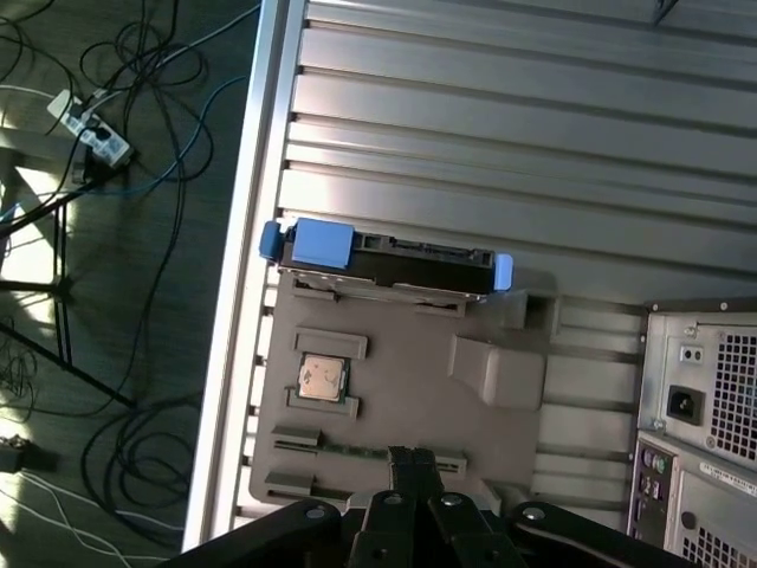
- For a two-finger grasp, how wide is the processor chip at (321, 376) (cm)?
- 3.6 cm
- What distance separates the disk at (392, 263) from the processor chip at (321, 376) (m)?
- 0.164 m
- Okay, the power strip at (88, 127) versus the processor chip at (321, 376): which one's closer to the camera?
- The processor chip
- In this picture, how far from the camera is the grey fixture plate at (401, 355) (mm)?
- 367 mm
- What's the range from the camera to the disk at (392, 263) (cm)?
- 22.2 cm
